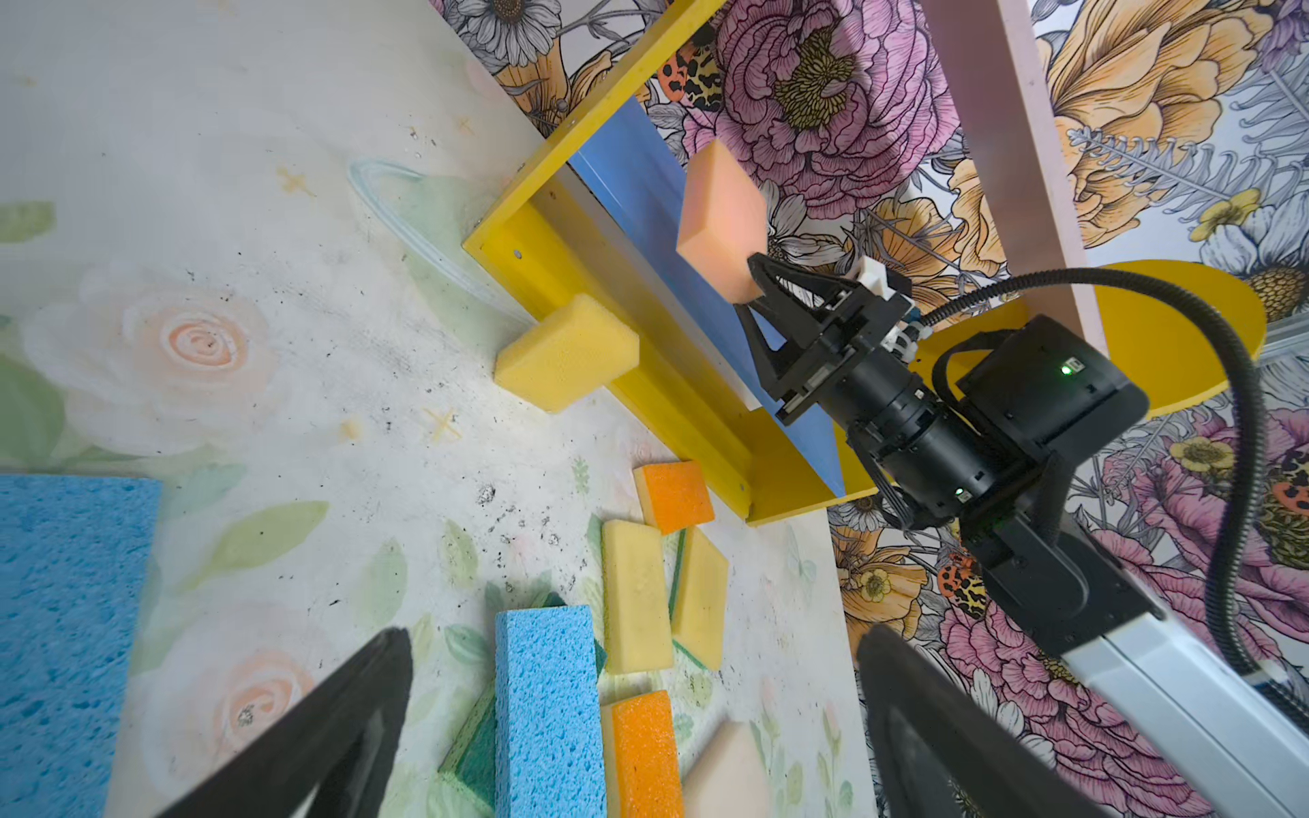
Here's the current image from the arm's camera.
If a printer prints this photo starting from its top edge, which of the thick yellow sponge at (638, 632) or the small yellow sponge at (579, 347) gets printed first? the small yellow sponge
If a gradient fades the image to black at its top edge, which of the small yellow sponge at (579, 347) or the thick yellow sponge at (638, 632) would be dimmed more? the small yellow sponge
